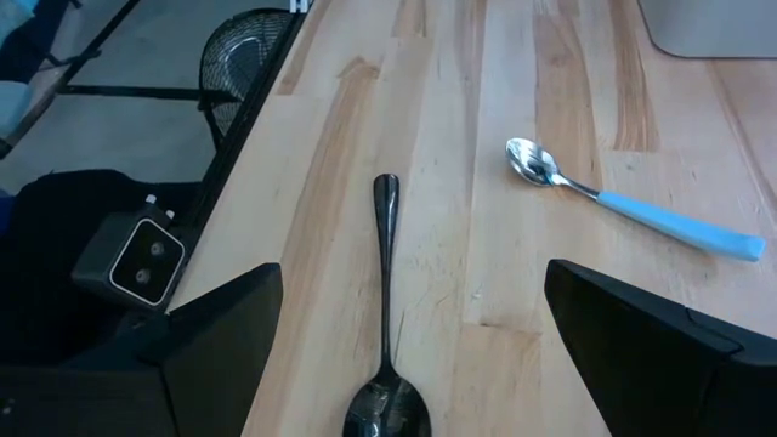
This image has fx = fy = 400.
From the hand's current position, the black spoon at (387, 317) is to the left.
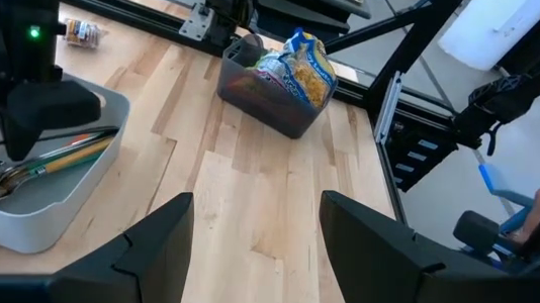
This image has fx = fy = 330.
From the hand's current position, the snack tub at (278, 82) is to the right.
